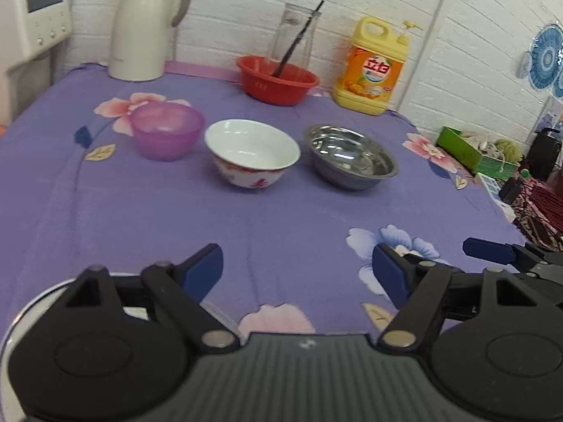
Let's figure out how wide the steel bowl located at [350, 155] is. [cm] approx. 12.4 centimetres
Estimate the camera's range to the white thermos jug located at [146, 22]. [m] approx. 0.475 metres
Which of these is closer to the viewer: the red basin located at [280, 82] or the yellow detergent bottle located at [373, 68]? the red basin
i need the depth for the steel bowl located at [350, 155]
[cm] approx. 46.8 centimetres
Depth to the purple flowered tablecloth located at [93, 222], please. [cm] approx. 23.5 centimetres
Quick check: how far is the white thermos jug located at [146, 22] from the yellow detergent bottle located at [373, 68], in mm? approx. 511 millimetres
